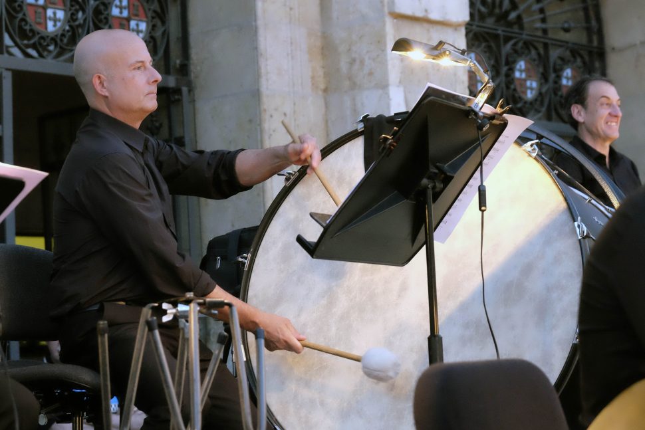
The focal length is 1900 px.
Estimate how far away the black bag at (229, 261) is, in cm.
752.3
